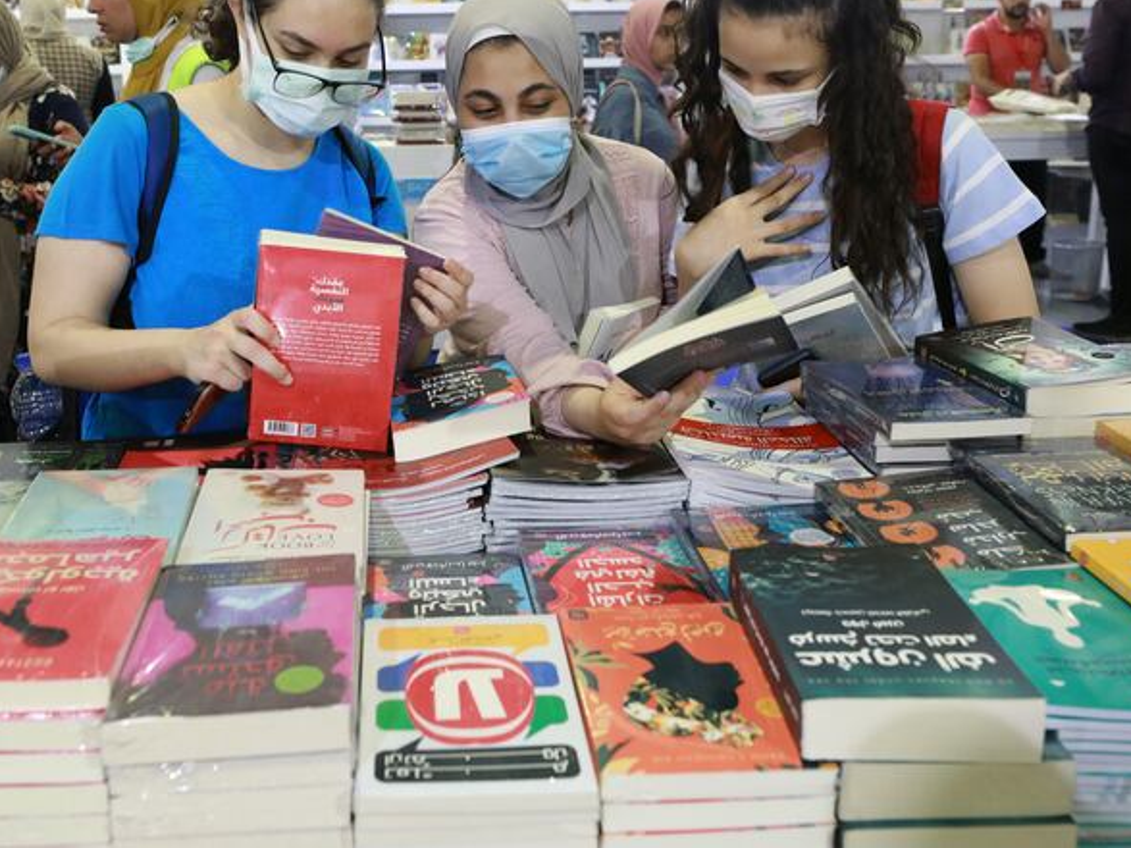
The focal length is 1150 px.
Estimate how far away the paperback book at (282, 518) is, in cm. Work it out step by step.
Edge pixels: (188, 518), (368, 519)
Actual span ≈ 19.8 cm
Span in pixels = √((368 - 188)² + (519 - 518)²) = 180 px
Depth = focal length · actual span / span in pixels = 1150 · 19.8 / 180 = 126.5 cm
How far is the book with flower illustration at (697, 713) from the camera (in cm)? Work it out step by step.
Edge pixels: (598, 768), (837, 769)
Actual span ≈ 20.2 cm
Span in pixels = √((837 - 598)² + (769 - 768)²) = 239 px
Depth = focal length · actual span / span in pixels = 1150 · 20.2 / 239 = 97.2 cm
